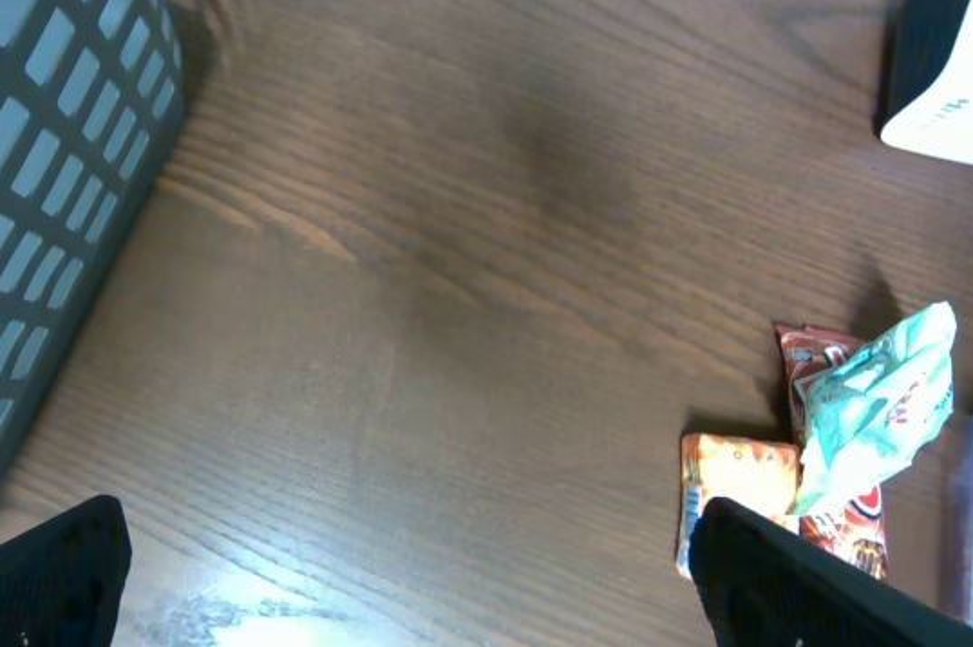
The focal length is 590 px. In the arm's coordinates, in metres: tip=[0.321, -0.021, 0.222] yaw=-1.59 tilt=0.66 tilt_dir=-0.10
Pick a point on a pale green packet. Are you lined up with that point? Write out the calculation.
Pale green packet: at (878, 403)
Spot straight below the gripper: (380, 468)
Error right in the picture ≈ 0.245 m
Error up in the picture ≈ 0.035 m
Picture right, in the arm's axes = (cos(yaw), sin(yaw)) = (cos(-1.59), sin(-1.59)) = (-0.019, -1.000)
Picture up, in the arm's axes = (-sin(yaw), cos(yaw)) = (1.000, -0.019)
Move = error right · picture right + error up · picture up = 0.245 · (-0.019, -1.000) + 0.035 · (1.000, -0.019) = (0.030, -0.246) m
New position = tip + move = (0.321, -0.021) + (0.030, -0.246) = (0.351, -0.267) m
Length of the move = √(0.030² + (-0.246)²) = 0.248 m
Lined up (within 0.02 m)? 0.248 ≥ 0.02, so no
